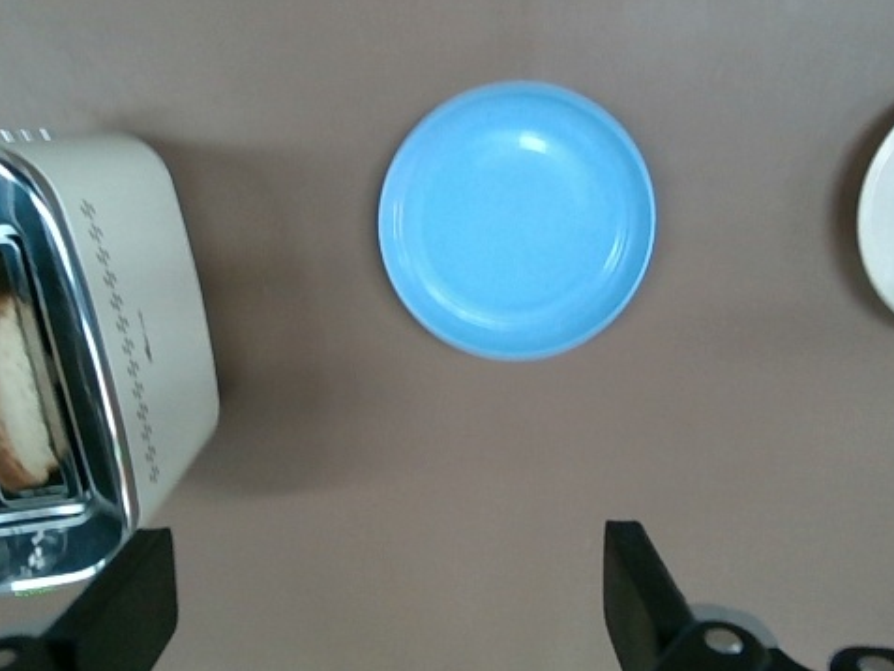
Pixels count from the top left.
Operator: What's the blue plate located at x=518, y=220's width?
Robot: around 8.0 inches
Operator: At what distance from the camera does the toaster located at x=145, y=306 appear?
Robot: around 17.4 inches
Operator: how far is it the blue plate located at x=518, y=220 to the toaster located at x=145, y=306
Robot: around 10.4 inches
